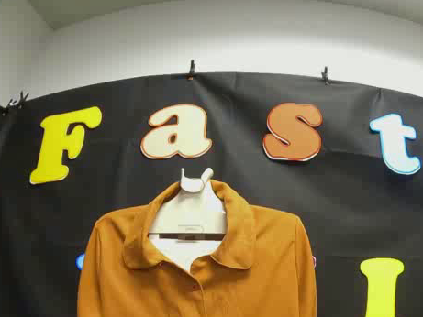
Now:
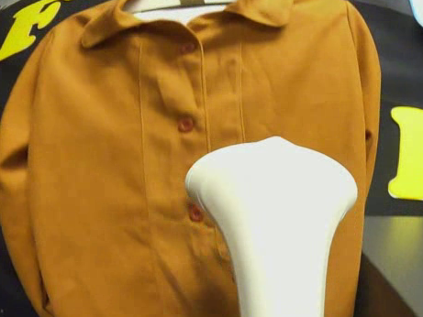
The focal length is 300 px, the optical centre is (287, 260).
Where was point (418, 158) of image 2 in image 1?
[384, 301]
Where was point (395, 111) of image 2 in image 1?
[363, 264]
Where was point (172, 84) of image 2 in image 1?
[187, 312]
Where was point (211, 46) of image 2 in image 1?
[207, 286]
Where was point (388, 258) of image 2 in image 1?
out of view
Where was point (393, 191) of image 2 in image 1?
out of view
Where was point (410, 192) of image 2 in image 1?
out of view
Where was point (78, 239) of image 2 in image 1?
out of view
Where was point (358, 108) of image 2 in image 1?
out of view
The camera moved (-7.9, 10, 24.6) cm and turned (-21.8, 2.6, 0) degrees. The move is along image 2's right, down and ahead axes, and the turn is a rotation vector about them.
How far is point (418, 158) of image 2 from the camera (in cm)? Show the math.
In image 1: (384, 301)
Lens distortion: too large to triangulate
Depth: about 74.8 cm
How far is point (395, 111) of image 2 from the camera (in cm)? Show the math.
In image 1: (363, 264)
Lens distortion: too large to triangulate
Depth: about 67.1 cm
